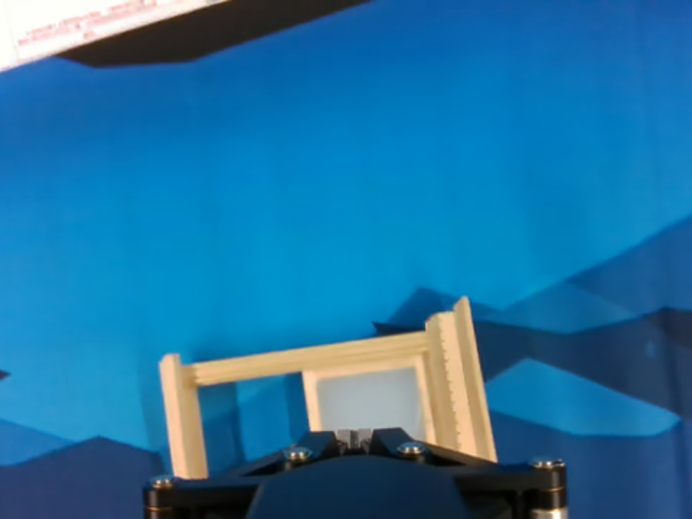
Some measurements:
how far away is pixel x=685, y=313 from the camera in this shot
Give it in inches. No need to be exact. 12
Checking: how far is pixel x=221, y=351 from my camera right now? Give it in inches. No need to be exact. 13
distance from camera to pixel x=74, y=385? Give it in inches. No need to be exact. 13
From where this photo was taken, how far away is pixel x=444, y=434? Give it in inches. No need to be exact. 12
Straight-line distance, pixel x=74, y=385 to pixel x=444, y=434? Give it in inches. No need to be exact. 7
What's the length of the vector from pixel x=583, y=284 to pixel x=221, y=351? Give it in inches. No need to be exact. 7
